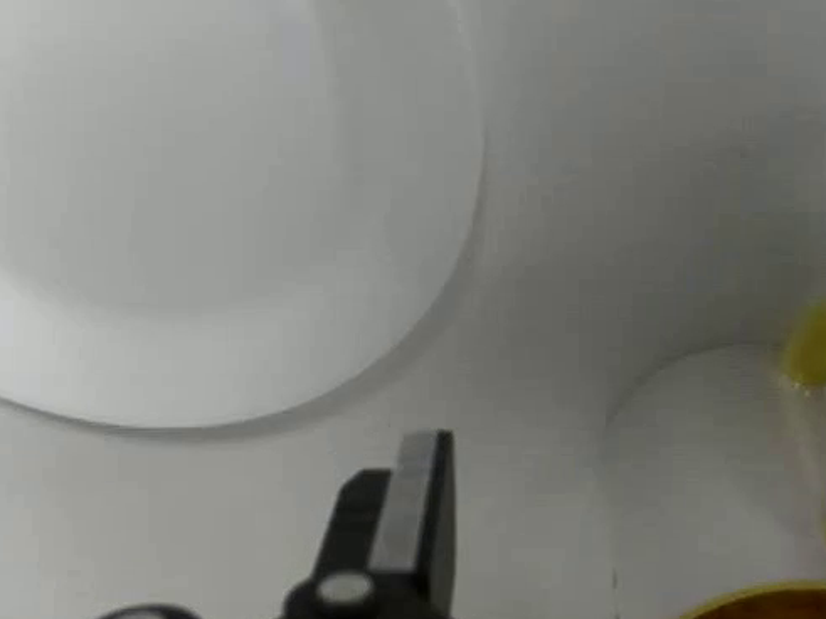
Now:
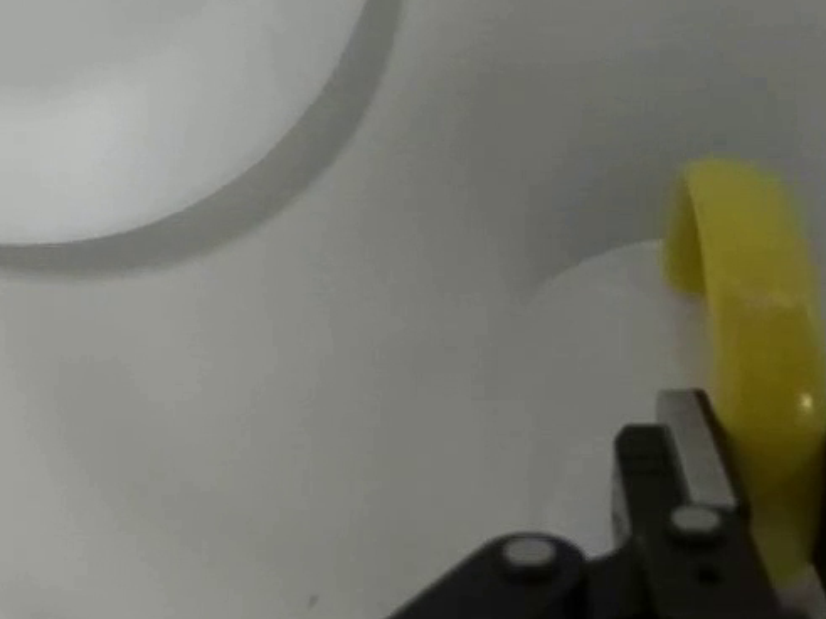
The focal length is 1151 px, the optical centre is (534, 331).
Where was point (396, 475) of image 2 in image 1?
[492, 567]
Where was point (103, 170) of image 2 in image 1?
[273, 364]
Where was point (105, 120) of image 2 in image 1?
[272, 328]
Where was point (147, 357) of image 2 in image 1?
[295, 497]
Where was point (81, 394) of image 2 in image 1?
[243, 531]
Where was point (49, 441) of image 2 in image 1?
[216, 572]
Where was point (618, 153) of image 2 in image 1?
[645, 311]
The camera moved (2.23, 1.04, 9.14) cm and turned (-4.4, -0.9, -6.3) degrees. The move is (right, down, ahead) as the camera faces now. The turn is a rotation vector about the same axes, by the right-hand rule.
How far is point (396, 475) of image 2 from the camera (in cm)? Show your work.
In image 1: (492, 567)
Lens distortion: small
With the camera's turn undone = (492, 567) rotated by (4.4, 0.9, 6.3) degrees = (490, 471)
Shift in x = 490 - 396 = 94 px
Pixels from centre = 490 - 534 = -44 px
Depth = (focal length · move right - pixels from centre · move ahead) / shift = (1151 · 2.23 - (-44) · 9.14) / 94 = (2566.73 - (-402.16)) / 94 = 2968.89 / 94 = 31.6 cm
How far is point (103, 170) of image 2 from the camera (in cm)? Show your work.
In image 1: (273, 364)
Lens distortion: small
With the camera's turn undone = (273, 364) rotated by (4.4, 0.9, 6.3) degrees = (294, 248)
Shift in x = 294 - 103 = 191 px
Pixels from centre = 294 - 534 = -240 px
Depth = (focal length · move right - pixels from centre · move ahead) / shift = (1151 · 2.23 - (-240) · 9.14) / 191 = (2566.73 - (-2193.6)) / 191 = 4760.33 / 191 = 24.9 cm
